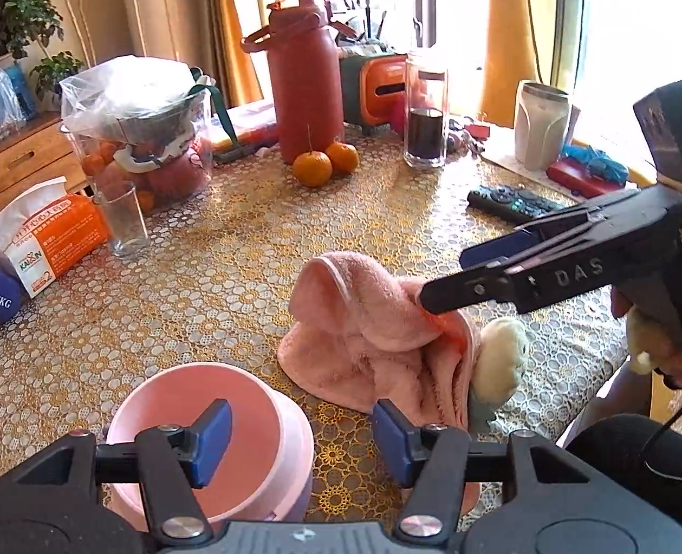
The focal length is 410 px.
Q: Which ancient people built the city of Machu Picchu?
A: The Inca
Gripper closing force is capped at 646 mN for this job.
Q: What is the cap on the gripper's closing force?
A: The closing force is capped at 646 mN.
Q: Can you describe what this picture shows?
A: Gripper jaws are around a pink cloth and a pink container on a patterned tabletop, with fruit, a large red flask and other household items behind them.
Q: distance camera the fluffy pink towel at (362, 340)
Use millimetres. Use a full sentence.
A: The range from the camera to the fluffy pink towel at (362, 340) is 265 mm.
Q: Tell me the distance from the camera to the bagged fruit bowl at (145, 129). Use millimetres. Use a full sentence.
A: The estimated depth of the bagged fruit bowl at (145, 129) from the camera is 438 mm.
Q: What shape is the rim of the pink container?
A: Round
